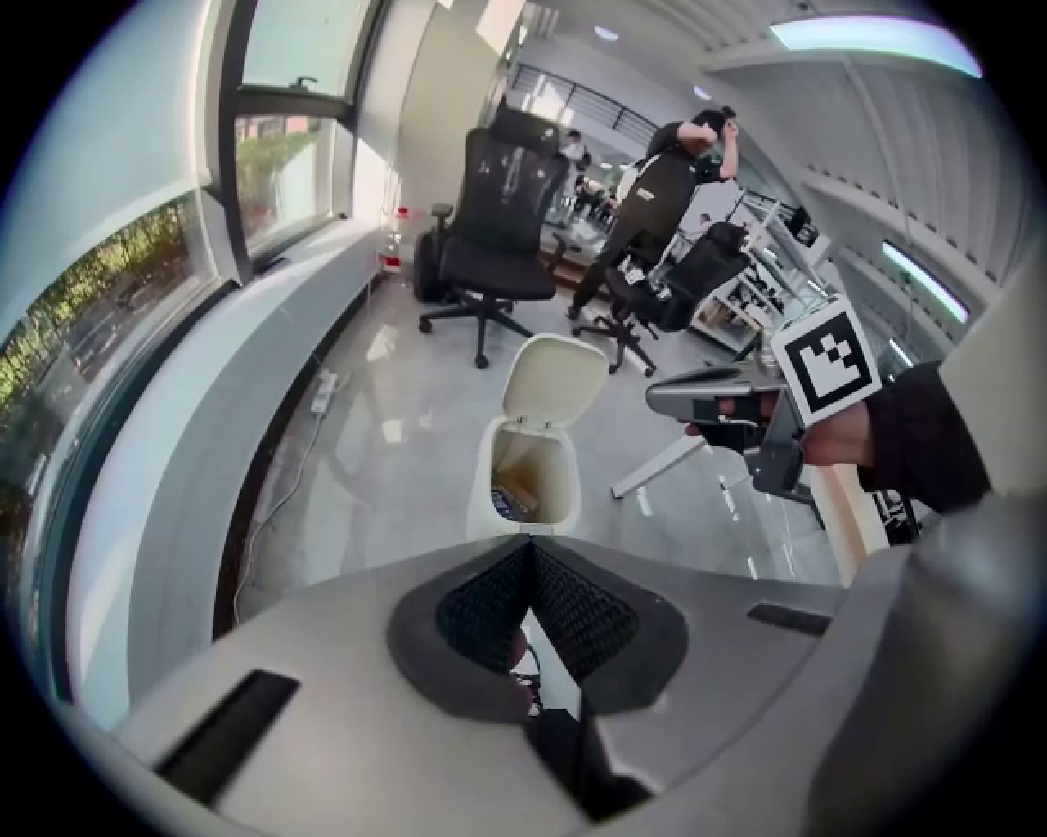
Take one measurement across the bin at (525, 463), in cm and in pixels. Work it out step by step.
True span: about 20.6 cm
Edges: (484, 431), (572, 448)
Apparent span = sqrt((572 - 484)^2 + (448 - 431)^2) = 90 px
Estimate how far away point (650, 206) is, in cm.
116.5
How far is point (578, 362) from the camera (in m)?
0.450
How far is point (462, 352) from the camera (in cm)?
118.8
